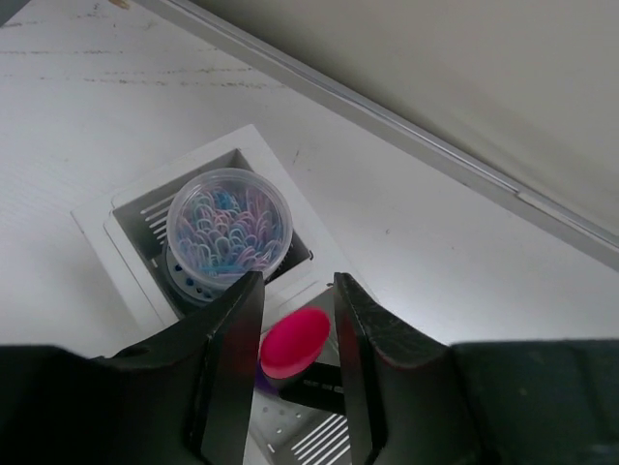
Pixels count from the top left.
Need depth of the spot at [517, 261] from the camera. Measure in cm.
37.8

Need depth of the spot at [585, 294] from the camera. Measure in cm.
38.2

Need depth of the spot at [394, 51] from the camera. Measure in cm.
35.5

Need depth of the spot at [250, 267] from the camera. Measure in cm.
18.6

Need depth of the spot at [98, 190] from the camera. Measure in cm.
32.1

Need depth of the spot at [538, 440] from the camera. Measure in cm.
2.9

